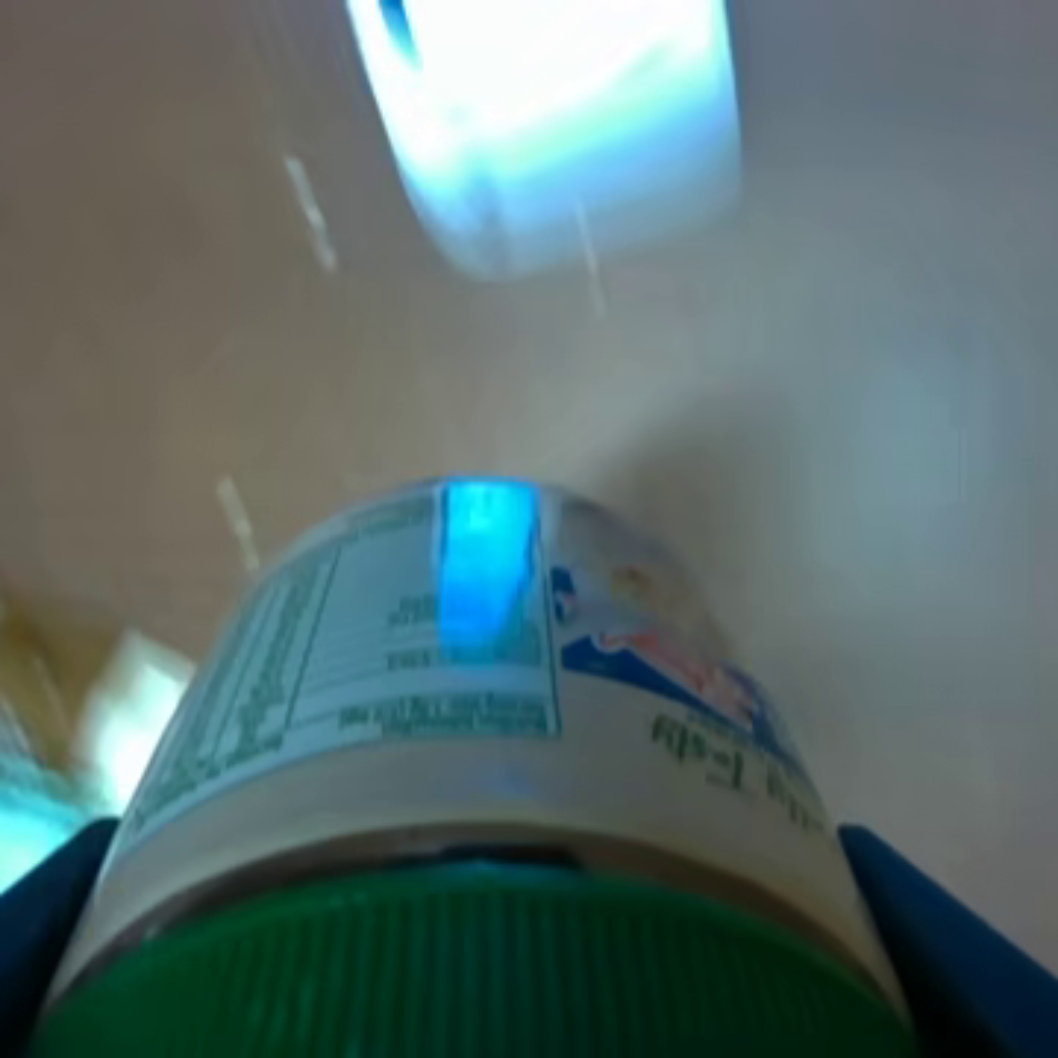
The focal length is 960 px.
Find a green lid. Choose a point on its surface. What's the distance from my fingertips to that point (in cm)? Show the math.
Where the fingertips would meet: at (506, 875), depth ≈ 9.5 cm
Green lid: at (468, 956), depth ≈ 5.7 cm
Forward = object depth - fingertip depth = 5.7 - 9.5 = -3.8 cm
Right of the fingertips ≈ -0.2 cm
Down from the fingertips ≈ -0.9 cm
Straight-line distance = sqrt(forward^2 + right^2 + down^2) = sqrt((-3.8)^2 + (-0.2)^2 + (-0.9)^2) = 3.9 cm
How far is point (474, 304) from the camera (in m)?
0.304
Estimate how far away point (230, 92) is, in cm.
32.6
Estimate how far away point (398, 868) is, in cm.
6.3
